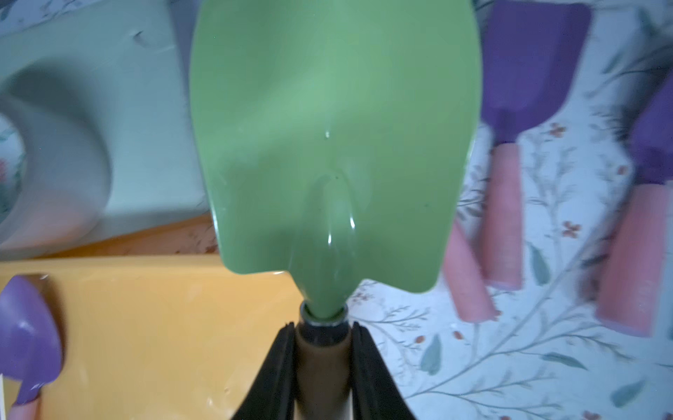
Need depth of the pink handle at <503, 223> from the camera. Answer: ~17.2 cm
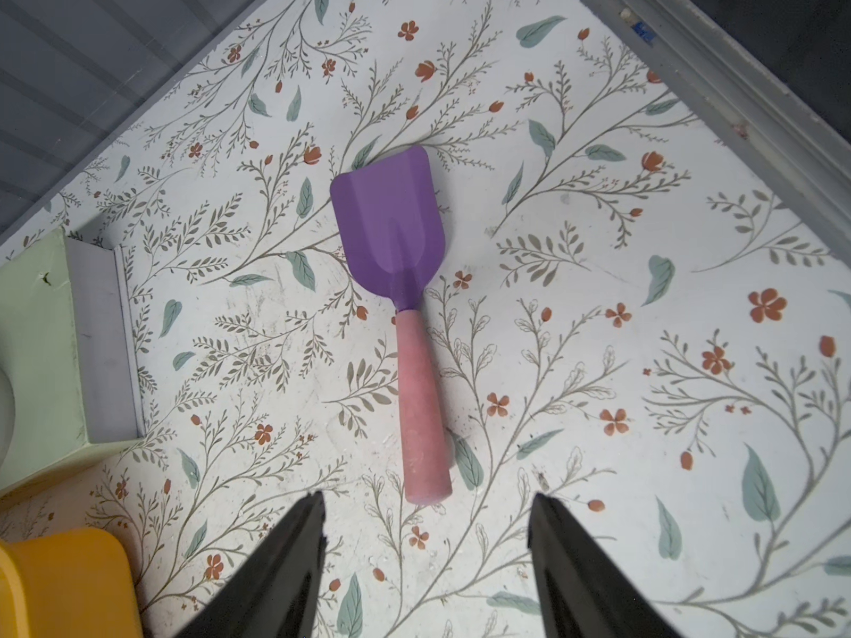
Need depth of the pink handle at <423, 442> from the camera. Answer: ~19.3 cm
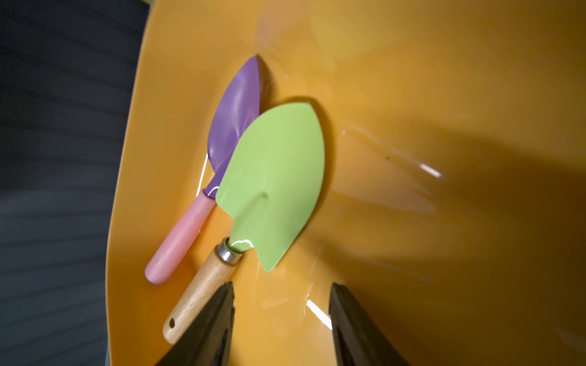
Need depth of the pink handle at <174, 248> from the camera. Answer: ~19.2 cm
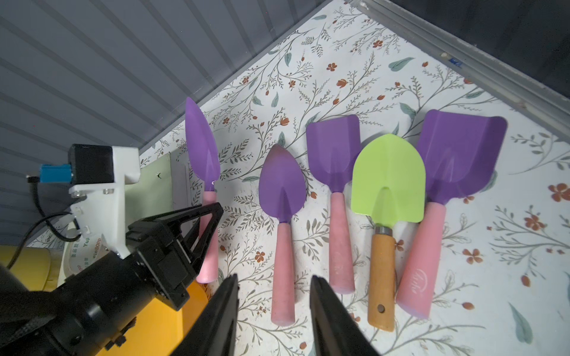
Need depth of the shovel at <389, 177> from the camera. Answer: ~23.7 cm
